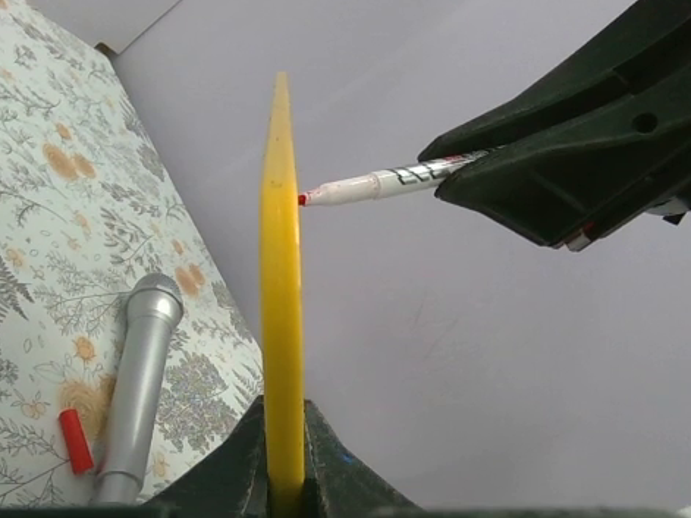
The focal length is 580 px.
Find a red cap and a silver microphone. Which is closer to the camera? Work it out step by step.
Red cap: pixel (78, 452), depth ~ 36.1 cm
Silver microphone: pixel (153, 303), depth ~ 48.4 cm
Comparison: 36.1 < 48.4
Closer to the camera: red cap
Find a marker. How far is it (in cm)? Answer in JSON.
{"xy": [385, 182], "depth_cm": 20.6}
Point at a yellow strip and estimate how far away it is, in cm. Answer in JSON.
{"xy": [280, 270], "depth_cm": 9.5}
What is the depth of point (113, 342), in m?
0.467
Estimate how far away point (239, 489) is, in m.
0.085
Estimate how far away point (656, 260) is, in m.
0.655
